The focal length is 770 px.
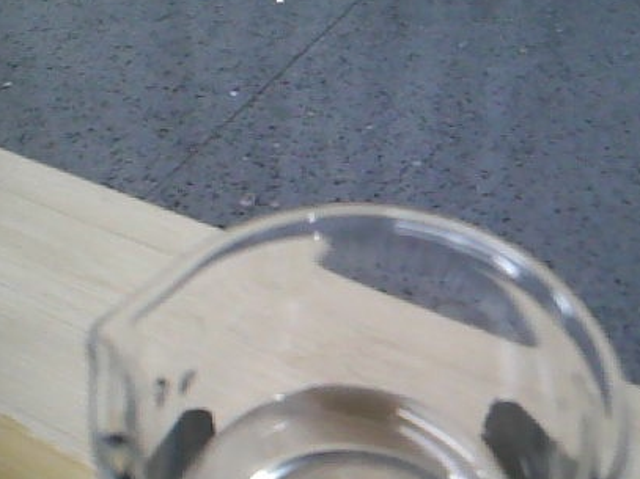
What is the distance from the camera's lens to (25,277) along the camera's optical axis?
0.710ft

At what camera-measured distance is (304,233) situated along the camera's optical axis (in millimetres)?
176

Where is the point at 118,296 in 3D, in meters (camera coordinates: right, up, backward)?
(-0.054, -0.015, -0.211)

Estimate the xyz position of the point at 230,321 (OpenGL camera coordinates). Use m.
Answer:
(-0.018, -0.017, -0.156)

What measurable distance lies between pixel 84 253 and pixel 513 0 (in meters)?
0.293

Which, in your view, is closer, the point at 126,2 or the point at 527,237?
the point at 527,237

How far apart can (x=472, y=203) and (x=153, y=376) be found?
0.171 meters

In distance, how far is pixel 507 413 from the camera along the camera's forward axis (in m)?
0.109

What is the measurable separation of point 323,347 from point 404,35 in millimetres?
255

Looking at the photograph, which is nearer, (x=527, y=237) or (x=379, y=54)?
(x=527, y=237)

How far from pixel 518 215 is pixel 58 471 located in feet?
0.572

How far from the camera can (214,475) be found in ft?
0.342

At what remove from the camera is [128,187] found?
27.8 cm

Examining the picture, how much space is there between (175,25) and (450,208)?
0.183 meters

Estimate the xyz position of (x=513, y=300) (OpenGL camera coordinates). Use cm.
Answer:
(4.1, -1.3, -16.3)

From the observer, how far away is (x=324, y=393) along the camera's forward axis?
0.102 metres

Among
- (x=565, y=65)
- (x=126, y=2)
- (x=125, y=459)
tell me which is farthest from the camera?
(x=126, y=2)

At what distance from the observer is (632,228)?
10.60 inches

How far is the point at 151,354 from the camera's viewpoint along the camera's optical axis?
14.2cm

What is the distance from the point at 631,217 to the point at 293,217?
152 mm

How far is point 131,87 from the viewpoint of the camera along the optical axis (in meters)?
0.333

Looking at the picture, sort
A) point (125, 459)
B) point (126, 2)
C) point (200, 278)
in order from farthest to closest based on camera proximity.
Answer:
point (126, 2)
point (200, 278)
point (125, 459)

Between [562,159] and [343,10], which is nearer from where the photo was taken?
[562,159]
